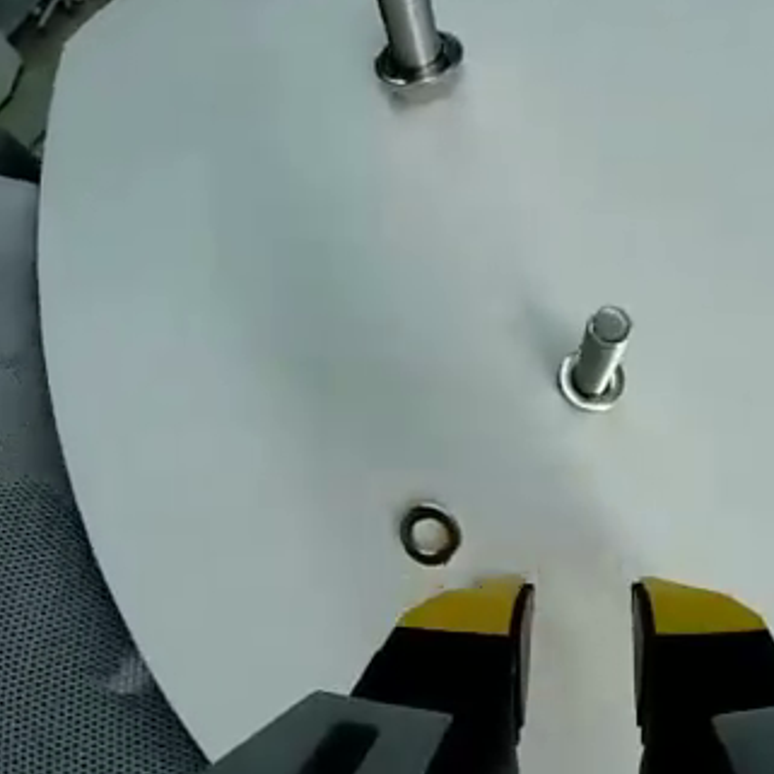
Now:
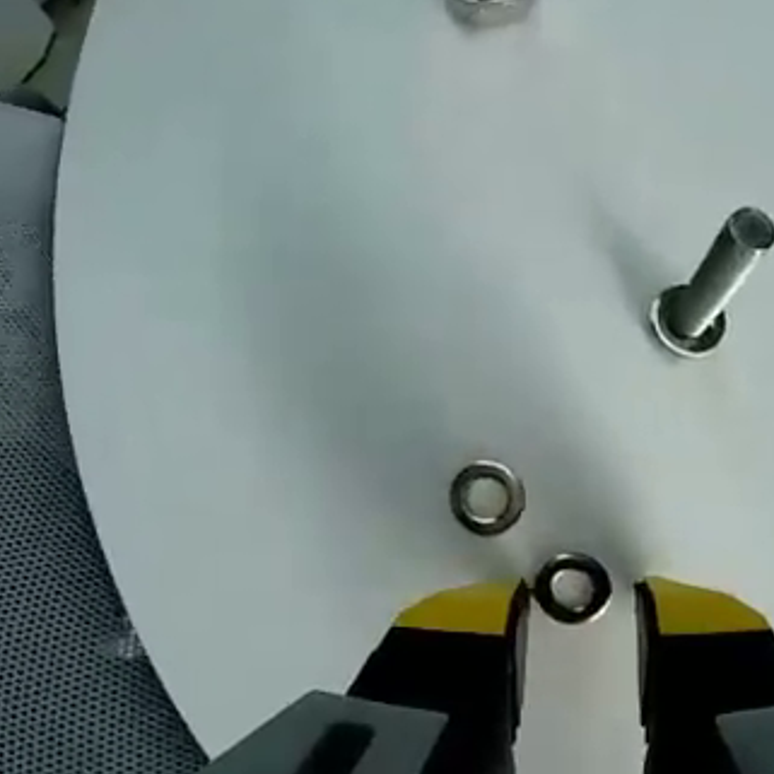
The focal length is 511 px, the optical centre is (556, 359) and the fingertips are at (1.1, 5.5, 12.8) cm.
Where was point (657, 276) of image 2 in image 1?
[566, 341]
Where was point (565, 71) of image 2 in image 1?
[488, 145]
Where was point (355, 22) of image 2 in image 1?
[295, 100]
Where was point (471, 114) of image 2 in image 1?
[400, 195]
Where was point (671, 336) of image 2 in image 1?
[578, 394]
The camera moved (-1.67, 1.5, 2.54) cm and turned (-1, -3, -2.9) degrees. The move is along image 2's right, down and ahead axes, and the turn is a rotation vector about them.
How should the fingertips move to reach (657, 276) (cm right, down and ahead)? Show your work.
Match in image 1: (566, 341)
Lens distortion: small
Corrected for the turn = (566, 341) rotated by (1, 3, 2.9) degrees = (594, 333)
Disparity in x = 594 - 657 = -63 px
Pixels from centre = 594 - 556 = 38 px
Depth = (focal length * move right - pixels from centre * move ahead) / disparity = (511 * (-1.67) - 38 * 2.54) / (-63) = (-853.37 - 96.52) / (-63) = -949.89 / (-63) = 15.1 cm
Right of the camera = (x - centre x) * depth / focal length = (657 - 556) * 15.1 / 511 = 3.0 cm
Down from the camera = (y - centre y) * depth / focal length = (276 - 359) * 15.1 / 511 = -2.5 cm
Offset = (right, down, depth) - fingertips = (3.0, -2.5, 15.1) - (1.1, 5.5, 12.8) = (1.9, -8.0, 2.3) cm
Would the fingertips close on that exact spot? no
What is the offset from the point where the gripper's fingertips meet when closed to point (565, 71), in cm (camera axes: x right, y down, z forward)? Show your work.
Match in image 1: (488, 145)
Lens distortion: too large to triangulate
Estimated depth ~ 16.3 cm
Right of the camera ~ 0.3 cm
Down from the camera ~ -10.4 cm
Offset = (right, down, depth) - fingertips = (0.3, -10.4, 16.3) - (1.1, 5.5, 12.8) = (-0.8, -15.9, 3.5) cm
Would the fingertips close on that exact spot? no
